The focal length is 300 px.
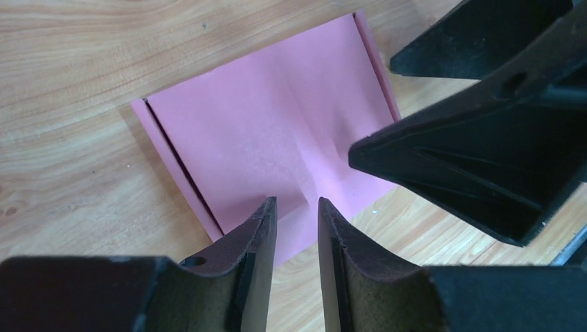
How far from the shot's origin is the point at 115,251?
0.148m

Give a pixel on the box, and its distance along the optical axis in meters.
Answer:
[277, 131], 0.152 meters

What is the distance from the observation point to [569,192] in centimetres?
8.9

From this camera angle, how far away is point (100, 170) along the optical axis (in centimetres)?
14.4

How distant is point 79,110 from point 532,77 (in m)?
0.176

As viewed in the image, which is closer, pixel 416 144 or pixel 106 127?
pixel 416 144

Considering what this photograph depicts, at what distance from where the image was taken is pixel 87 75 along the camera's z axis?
0.140 m

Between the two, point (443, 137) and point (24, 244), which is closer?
point (443, 137)

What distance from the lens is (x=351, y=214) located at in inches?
6.93

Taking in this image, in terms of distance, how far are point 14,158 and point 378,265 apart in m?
0.160

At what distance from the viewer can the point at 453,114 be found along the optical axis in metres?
0.100

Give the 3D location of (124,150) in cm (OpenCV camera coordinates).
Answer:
(-8.7, -0.9, 14.8)

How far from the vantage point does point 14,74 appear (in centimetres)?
13.0

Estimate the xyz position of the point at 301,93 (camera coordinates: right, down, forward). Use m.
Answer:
(0.001, -0.039, 0.155)

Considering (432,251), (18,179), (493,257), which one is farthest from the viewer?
(493,257)

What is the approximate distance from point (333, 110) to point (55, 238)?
15.0 centimetres

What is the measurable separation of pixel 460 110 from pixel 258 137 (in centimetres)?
8.9

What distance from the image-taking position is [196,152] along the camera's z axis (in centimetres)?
13.8
